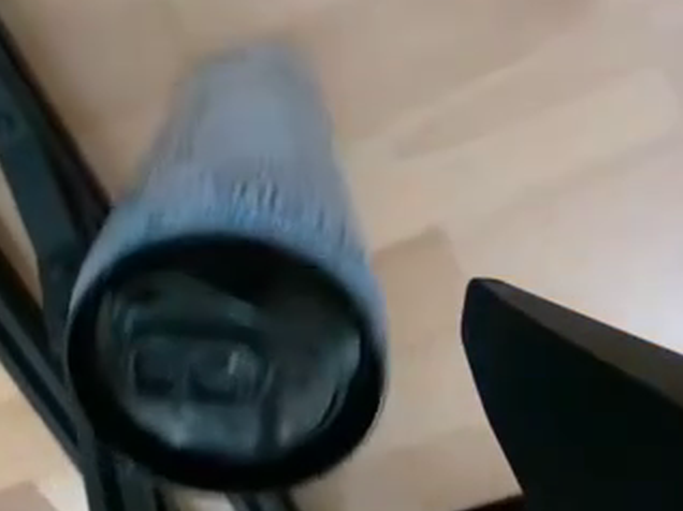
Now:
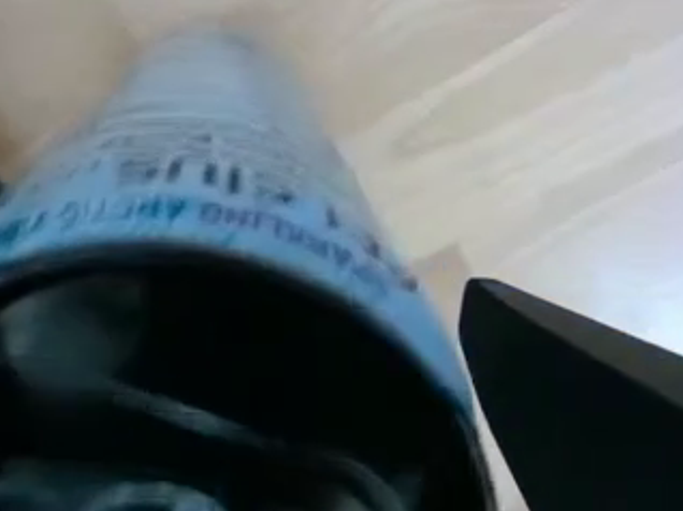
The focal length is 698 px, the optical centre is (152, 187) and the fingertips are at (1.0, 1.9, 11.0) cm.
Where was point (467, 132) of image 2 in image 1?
[453, 140]
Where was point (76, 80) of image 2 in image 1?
[146, 74]
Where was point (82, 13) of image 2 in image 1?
[156, 26]
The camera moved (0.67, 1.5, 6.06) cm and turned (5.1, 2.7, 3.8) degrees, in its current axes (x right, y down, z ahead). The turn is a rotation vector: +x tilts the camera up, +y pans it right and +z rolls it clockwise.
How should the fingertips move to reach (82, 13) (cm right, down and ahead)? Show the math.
Match in image 1: (156, 26)
Lens distortion: small
With the camera's turn undone = (156, 26) rotated by (-5.1, -2.7, -3.8) degrees = (115, 91)
Shift in y = 91 - 13 = 78 px
Pixels from centre = 91 - 187 = -96 px
Depth = (focal length · move down - pixels from centre · move ahead) / shift = (698 · 1.5 - (-96) · 6.06) / 78 = (1047 - (-581.76)) / 78 = 1628.76 / 78 = 20.9 cm
Right of the camera = (x - centre x) · depth / focal length = (82 - 152) · 20.9 / 698 = -2.1 cm
Down from the camera = (y - centre y) · depth / focal length = (13 - 187) · 20.9 / 698 = -5.2 cm
From the fingertips = (right, down, depth) - fingertips = (-2.1, -5.2, 20.9) - (1.0, 1.9, 11.0) = (-3.1, -7.1, 9.9) cm
If I closed now, would that point be between the fingertips? no
